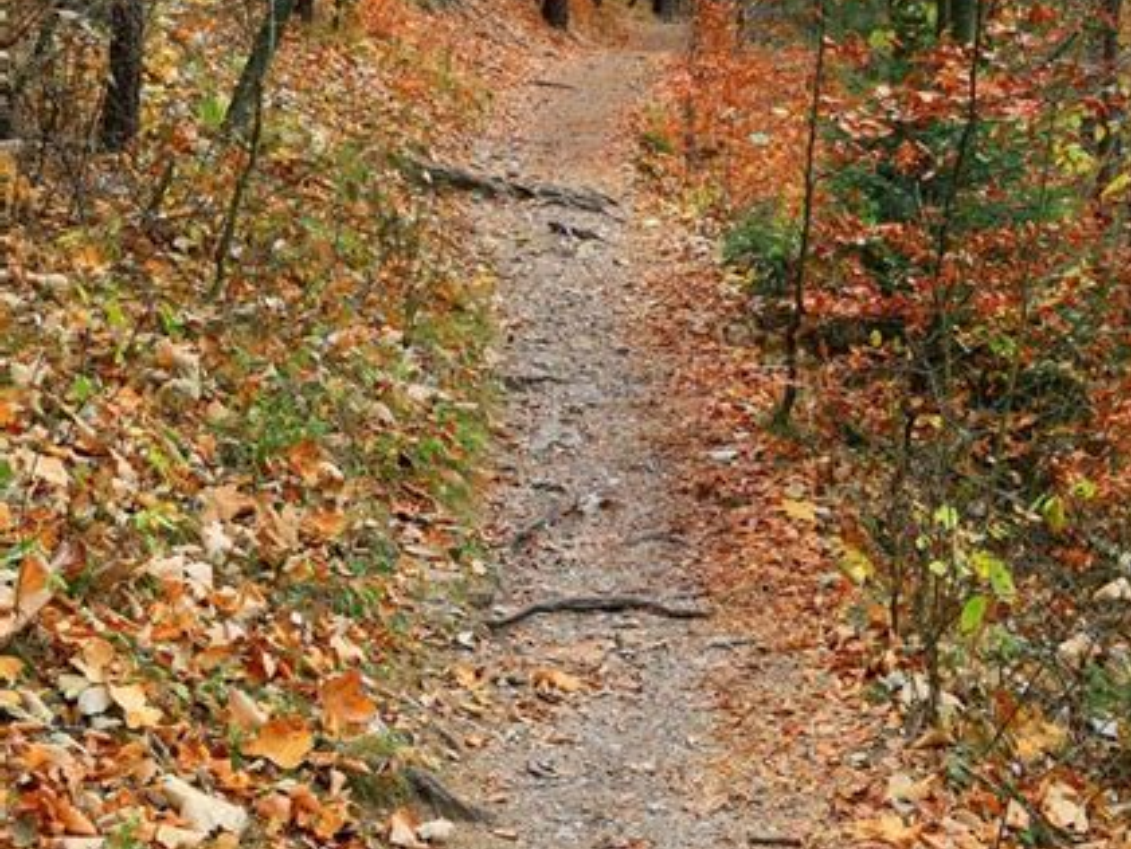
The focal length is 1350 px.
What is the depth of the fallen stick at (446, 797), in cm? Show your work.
Endpoints: (406, 768), (485, 823)
Physical span ≈ 37.1 cm
Apparent span = √((485 - 406)² + (823 - 768)²) = 96 px
Depth = focal length · physical span / apparent span = 1350 · 37.1 / 96 = 521.7 cm
